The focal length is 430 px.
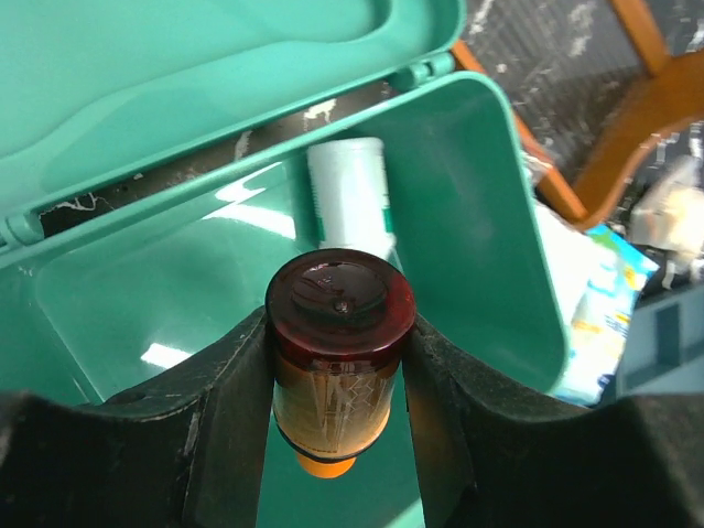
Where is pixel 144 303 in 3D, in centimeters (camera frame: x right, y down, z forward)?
(-11.4, 2.2, 23.4)

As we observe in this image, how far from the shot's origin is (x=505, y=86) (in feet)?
1.102

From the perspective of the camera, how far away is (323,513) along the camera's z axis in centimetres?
19.5

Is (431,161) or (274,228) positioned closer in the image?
(431,161)

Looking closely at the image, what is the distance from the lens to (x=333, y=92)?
0.146 meters

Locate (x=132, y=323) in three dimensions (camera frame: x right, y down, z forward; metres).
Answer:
(-0.119, 0.032, 0.232)

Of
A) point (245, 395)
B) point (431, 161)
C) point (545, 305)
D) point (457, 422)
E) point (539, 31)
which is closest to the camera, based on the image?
point (457, 422)

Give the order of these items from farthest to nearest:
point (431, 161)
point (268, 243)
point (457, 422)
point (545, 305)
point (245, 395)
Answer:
point (268, 243) > point (431, 161) > point (545, 305) > point (245, 395) > point (457, 422)

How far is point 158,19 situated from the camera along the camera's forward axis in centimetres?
22.4

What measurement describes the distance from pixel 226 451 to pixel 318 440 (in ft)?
0.202

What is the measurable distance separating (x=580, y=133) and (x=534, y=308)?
240mm

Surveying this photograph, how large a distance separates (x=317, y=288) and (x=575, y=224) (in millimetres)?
293

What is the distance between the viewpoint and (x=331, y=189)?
23.9 cm

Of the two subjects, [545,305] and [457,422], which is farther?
[545,305]

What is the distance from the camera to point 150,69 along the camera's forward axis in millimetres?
225

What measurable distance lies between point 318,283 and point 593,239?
33.3cm

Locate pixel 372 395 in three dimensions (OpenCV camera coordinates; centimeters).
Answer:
(0.6, 3.9, 13.0)

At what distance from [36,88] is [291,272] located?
174 millimetres

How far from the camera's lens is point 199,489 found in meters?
0.069

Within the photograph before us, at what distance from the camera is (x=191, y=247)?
242 millimetres

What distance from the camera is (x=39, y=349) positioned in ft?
0.649

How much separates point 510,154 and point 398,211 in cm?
9.9

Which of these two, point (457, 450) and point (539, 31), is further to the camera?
point (539, 31)
